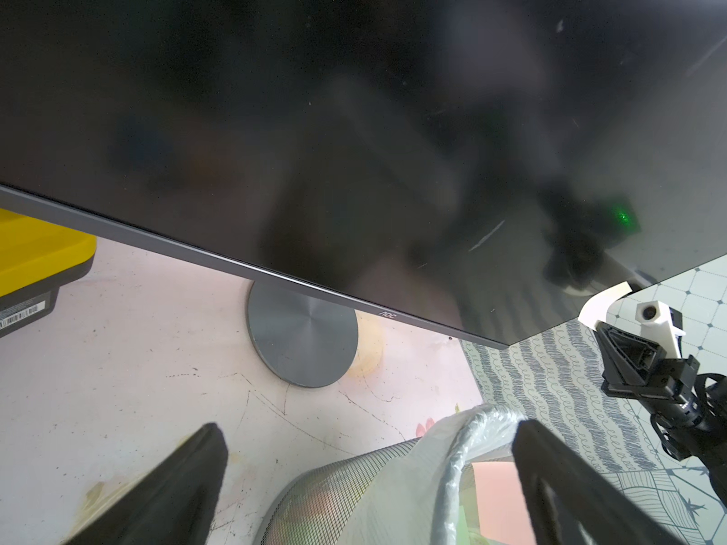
Which horizontal and vertical shift centers the end effector on the yellow toolbox located at (8, 256)? Use centimetres. A rough figure will do. Answer in a sentence.
Shift 21cm to the left and 1cm up.
The yellow toolbox located at (8, 256) — how far ahead of the fingertips along the approach axis? Use centimetres. A rough figure will do. Tell me briefly.
10cm more.
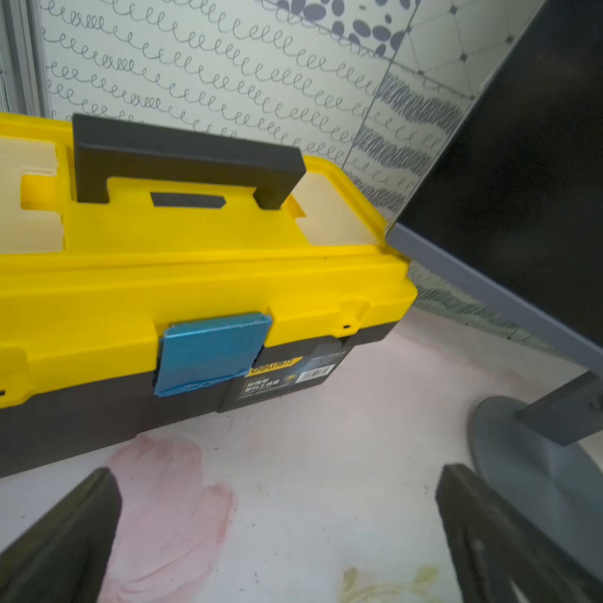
Which horizontal and vertical shift centers the end effector on the yellow toolbox located at (86, 281)? Use centimetres. A rough figure will do. Answer in a sentence.
Shift 9cm to the left and 3cm up.
The yellow toolbox located at (86, 281) — how far ahead of the fingertips along the approach axis? Use centimetres. A rough figure will do. Tell me briefly.
7cm more.
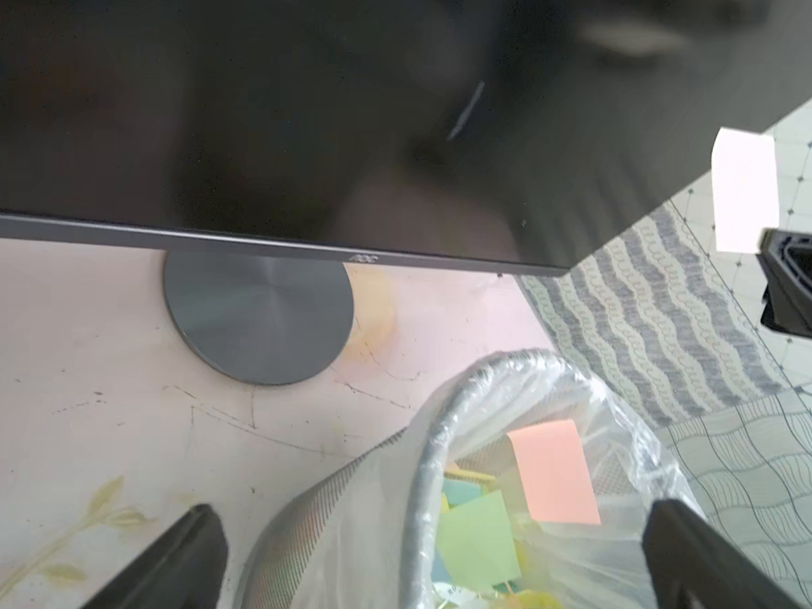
The pink note located at (547, 444) — how far ahead of the fingertips along the approach axis? Use centimetres. A rough figure will do. Tell me briefly.
17cm more.
